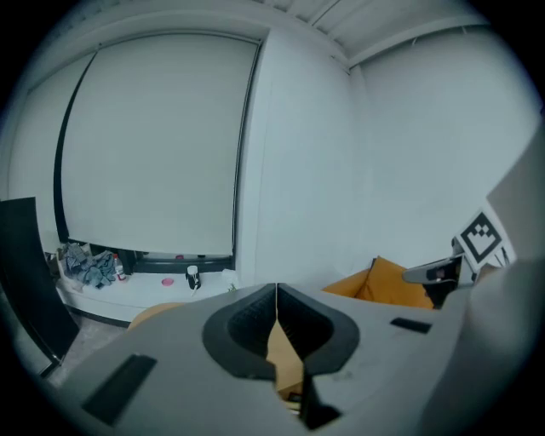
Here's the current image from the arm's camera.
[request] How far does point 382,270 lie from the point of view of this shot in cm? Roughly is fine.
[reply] 73 cm.
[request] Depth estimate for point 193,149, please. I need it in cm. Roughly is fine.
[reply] 68 cm.
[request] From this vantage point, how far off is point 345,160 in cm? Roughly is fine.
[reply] 98 cm.
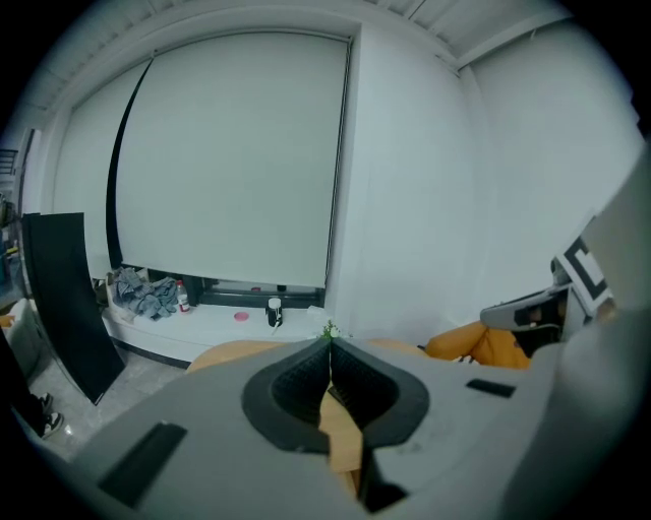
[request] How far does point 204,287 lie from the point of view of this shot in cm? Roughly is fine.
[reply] 96 cm.
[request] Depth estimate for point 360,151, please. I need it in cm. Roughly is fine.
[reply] 62 cm.
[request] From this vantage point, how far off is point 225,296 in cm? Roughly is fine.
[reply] 96 cm.
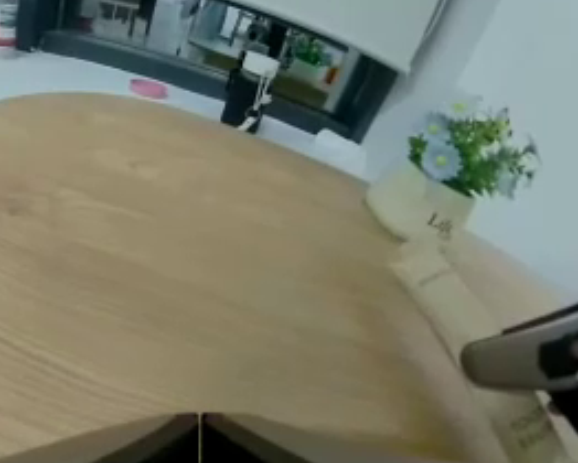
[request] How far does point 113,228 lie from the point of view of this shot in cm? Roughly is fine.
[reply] 20 cm.
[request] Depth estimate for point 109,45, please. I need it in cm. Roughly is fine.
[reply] 72 cm.
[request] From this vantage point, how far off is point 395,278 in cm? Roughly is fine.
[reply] 32 cm.
